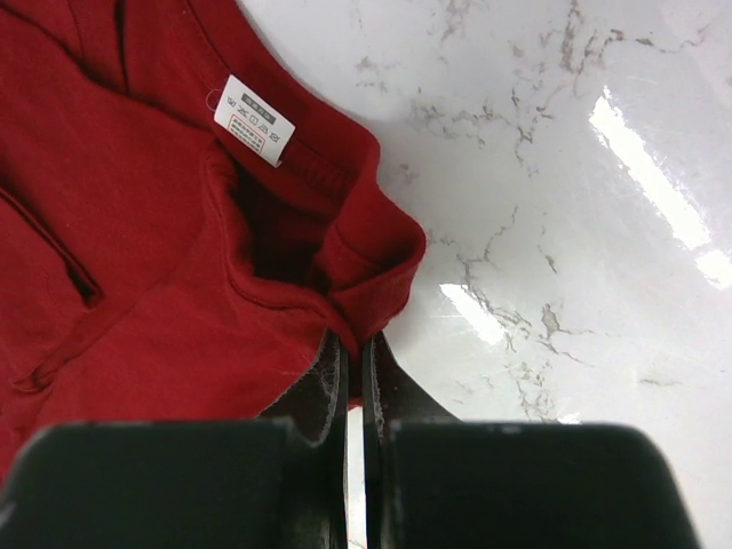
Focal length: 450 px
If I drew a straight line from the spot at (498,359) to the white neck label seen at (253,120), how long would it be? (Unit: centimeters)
~12.1 centimeters
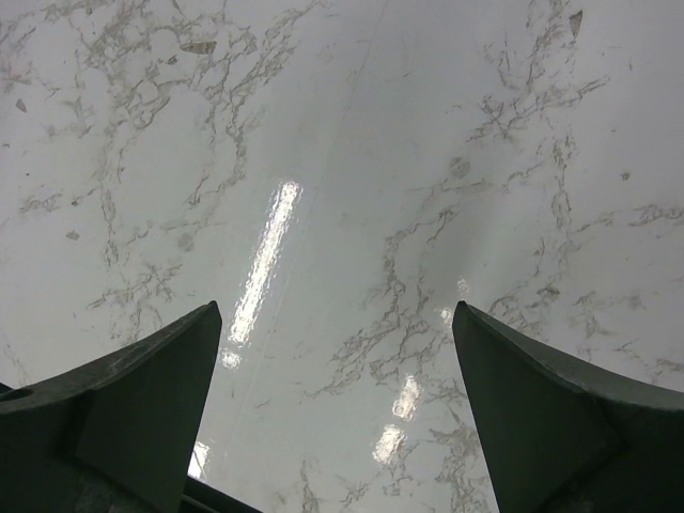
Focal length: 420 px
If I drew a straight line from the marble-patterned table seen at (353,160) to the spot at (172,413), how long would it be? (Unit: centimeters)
~20.1 centimeters
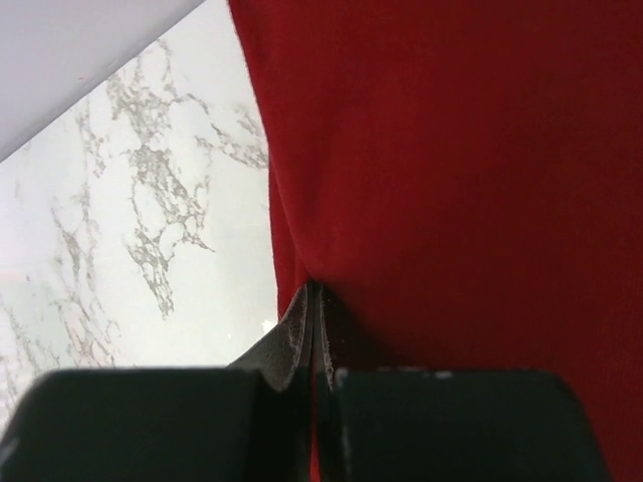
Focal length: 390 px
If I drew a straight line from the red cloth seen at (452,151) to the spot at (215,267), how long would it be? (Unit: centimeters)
~12.5 centimeters
